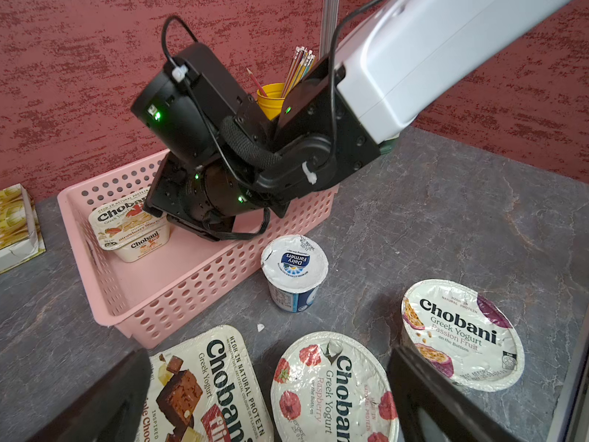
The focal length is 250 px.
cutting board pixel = No cutting board in this image
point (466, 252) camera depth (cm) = 38.1
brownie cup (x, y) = (210, 386)
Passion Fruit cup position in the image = (462, 332)
